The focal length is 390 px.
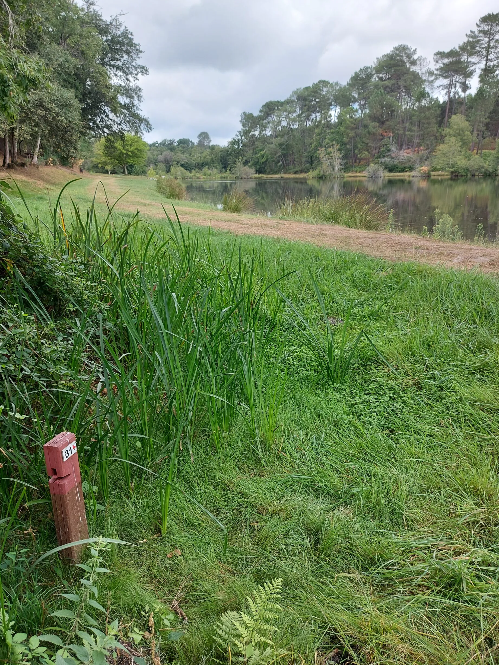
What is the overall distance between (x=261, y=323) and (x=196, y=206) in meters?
11.8

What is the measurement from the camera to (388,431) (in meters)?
2.02

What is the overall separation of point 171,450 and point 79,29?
2172cm

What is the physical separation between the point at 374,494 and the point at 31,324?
64.4 inches

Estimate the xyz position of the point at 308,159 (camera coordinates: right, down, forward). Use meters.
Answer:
(9.89, -28.83, 64.55)

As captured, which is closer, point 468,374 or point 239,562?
point 239,562

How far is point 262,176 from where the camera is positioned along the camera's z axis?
68.4 m

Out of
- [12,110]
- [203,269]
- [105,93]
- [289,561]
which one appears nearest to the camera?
[289,561]

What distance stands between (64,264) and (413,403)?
84.1 inches

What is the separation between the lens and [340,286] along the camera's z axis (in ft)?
12.7

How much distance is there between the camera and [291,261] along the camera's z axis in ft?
14.8

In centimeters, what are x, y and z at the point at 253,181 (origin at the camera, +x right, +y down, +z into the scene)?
(49, -2163, 5534)

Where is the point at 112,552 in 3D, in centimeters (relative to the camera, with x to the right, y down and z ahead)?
(-46, 74, 130)

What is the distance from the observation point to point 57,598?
116 centimetres

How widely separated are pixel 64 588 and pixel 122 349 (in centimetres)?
126

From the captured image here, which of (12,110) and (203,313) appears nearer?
(203,313)

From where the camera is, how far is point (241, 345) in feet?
6.61

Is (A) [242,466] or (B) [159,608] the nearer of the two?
(B) [159,608]

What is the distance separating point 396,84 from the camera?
58.4m

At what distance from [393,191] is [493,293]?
2521cm

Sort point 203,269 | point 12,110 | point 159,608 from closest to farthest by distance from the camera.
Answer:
point 159,608 → point 203,269 → point 12,110

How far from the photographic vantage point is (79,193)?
14.3 m

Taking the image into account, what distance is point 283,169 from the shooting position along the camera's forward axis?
69.4m
